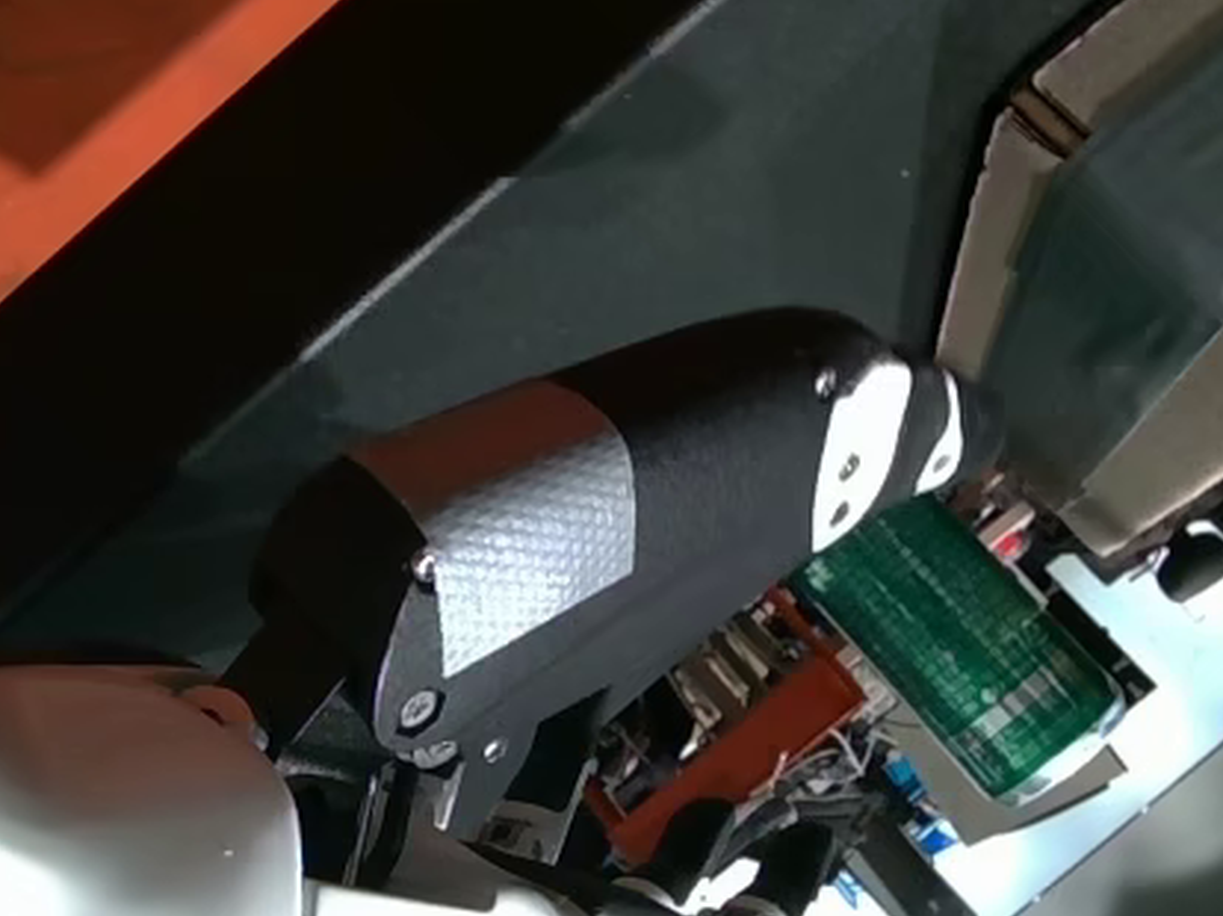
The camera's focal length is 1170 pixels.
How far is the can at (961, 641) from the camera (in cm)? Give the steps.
True size ≈ 5.1 cm
Edge pixels: (902, 697), (1023, 584)
Size in the image = √((1023 − 902)² + (697 − 584)²) = 166 px
Distance from the camera = focal length × true size / size in the image = 1170 × 5.1 / 166 = 35.9 cm
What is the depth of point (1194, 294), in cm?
23.6
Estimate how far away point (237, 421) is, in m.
0.164
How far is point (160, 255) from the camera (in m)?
0.170
